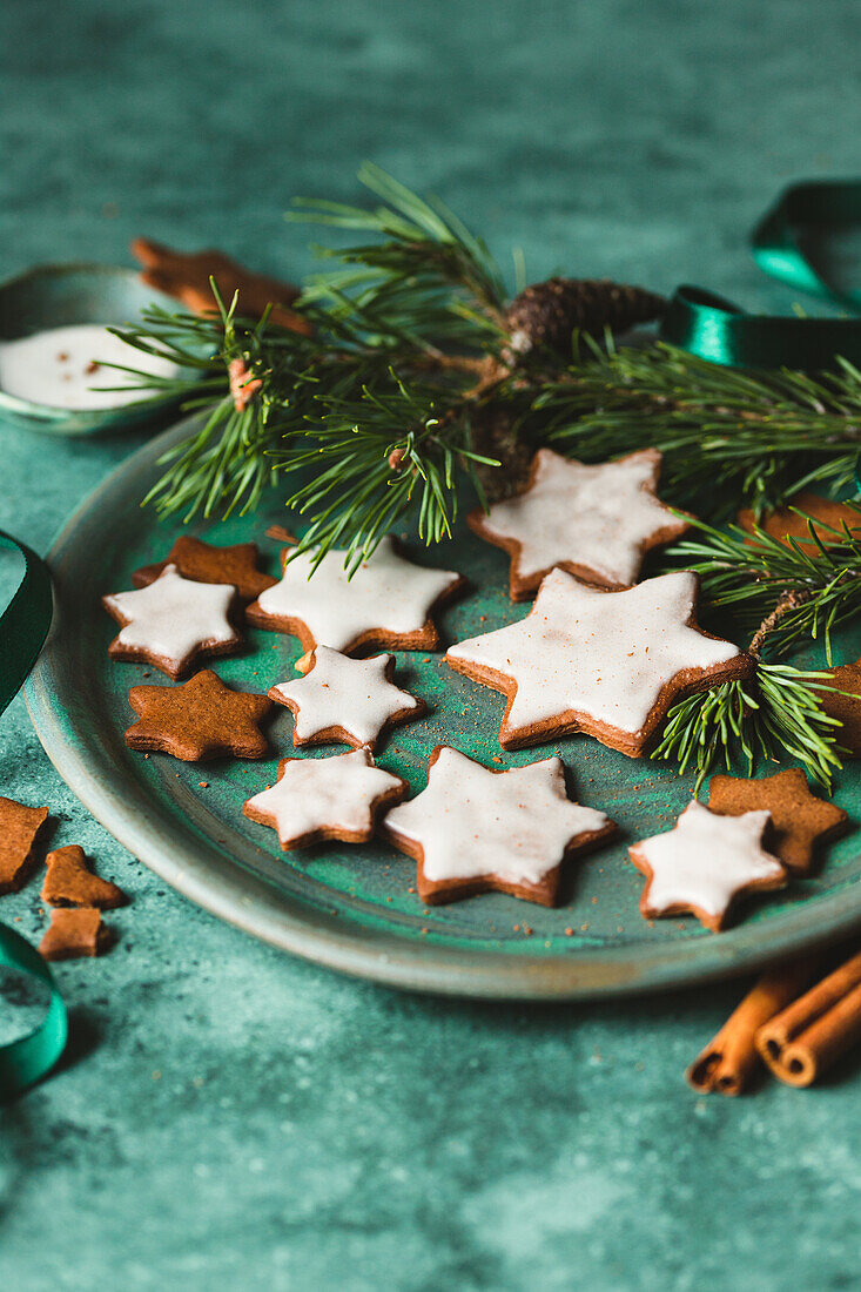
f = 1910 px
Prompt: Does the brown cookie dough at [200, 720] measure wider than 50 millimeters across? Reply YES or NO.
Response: NO

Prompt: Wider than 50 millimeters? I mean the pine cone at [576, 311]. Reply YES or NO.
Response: NO

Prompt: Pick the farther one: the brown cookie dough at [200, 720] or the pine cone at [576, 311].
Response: pine cone

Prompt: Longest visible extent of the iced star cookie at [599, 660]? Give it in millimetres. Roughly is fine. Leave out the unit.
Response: 79

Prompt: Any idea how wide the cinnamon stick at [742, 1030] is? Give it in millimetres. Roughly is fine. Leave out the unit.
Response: 12

